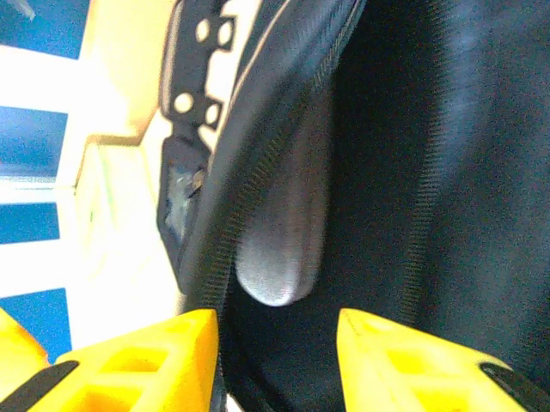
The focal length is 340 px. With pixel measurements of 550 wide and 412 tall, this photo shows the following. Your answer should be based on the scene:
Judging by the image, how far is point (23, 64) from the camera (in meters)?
0.494

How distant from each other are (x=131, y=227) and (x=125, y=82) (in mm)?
251

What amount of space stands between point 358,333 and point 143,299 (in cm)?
73.3

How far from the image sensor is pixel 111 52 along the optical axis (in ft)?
1.692

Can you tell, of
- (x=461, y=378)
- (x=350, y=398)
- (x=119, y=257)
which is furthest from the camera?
(x=119, y=257)

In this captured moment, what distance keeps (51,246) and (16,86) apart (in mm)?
372

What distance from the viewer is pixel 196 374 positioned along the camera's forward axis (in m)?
0.072

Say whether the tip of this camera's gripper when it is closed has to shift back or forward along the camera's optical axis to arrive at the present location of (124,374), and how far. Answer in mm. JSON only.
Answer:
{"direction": "back", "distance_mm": 34}

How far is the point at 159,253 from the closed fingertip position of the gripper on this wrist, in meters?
0.583

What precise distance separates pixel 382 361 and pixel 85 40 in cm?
58.1

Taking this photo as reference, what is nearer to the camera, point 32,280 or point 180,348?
point 180,348

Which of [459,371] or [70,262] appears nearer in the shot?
[459,371]

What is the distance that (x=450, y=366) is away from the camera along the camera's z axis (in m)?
0.063

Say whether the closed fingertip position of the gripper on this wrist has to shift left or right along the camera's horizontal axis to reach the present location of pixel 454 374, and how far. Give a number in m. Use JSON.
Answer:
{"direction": "right", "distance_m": 0.031}

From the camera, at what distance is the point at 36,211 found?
761mm

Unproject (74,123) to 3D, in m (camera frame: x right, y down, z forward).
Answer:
(-0.375, -0.154, 0.632)

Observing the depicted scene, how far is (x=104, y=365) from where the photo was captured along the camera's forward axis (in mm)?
63

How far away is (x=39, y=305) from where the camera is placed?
0.692m

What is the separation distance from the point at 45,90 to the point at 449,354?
666mm

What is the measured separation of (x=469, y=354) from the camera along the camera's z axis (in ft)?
0.218

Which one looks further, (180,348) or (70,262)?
(70,262)

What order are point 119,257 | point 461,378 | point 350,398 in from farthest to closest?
point 119,257
point 350,398
point 461,378

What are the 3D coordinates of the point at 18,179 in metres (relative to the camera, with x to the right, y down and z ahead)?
(-0.564, -0.055, 0.740)

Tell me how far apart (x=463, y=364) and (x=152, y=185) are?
64.6 cm

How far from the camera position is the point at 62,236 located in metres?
0.769

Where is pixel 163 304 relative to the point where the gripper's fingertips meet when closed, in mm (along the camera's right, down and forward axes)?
(-204, 152, 532)

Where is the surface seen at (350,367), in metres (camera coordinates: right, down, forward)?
(0.019, 0.039, 0.080)
